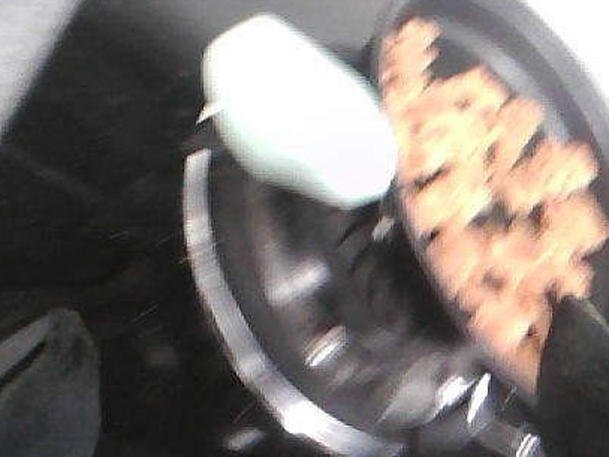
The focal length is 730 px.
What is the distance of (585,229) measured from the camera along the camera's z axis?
30.9 cm

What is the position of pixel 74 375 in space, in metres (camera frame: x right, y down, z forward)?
(-0.030, 0.019, 0.097)

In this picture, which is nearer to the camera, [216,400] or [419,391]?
[216,400]

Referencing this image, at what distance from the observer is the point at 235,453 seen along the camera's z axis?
0.247m

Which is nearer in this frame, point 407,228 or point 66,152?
point 407,228

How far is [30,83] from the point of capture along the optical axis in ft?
0.806

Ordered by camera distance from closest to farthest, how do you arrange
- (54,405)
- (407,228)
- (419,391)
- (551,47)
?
(54,405), (407,228), (419,391), (551,47)

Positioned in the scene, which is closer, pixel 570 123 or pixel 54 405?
pixel 54 405

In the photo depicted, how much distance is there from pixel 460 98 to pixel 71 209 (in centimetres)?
14.9

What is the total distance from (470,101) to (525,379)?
12.0 cm

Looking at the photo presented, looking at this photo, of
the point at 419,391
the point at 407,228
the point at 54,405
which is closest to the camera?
the point at 54,405

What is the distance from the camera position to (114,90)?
10.44 inches

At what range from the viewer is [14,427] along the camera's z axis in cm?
8.4

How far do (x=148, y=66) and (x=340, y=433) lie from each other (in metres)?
0.153

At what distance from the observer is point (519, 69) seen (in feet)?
1.037

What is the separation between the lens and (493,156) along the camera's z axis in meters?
0.286

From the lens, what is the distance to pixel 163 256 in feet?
0.834

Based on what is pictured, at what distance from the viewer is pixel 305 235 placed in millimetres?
264

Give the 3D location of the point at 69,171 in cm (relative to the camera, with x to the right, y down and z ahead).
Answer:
(-7.6, -1.9, 24.3)

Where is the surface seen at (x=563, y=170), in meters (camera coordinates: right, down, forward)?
(0.112, -0.025, 0.313)

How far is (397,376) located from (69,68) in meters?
0.166

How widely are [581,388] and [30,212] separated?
0.594 ft

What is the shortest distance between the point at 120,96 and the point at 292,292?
9.4 centimetres
